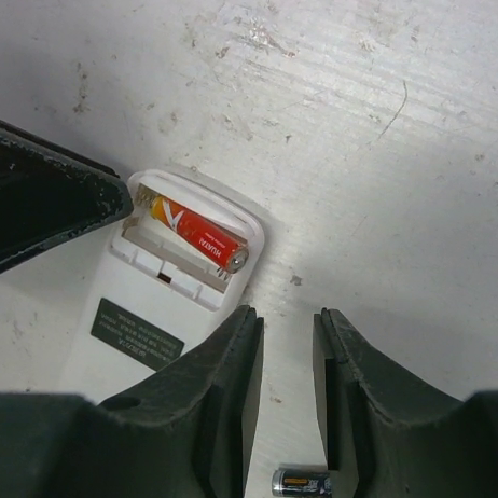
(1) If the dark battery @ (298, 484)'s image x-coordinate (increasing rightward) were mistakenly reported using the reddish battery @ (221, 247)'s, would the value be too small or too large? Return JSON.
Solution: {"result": "too small"}
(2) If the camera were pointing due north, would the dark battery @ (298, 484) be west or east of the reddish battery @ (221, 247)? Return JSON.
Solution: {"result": "east"}
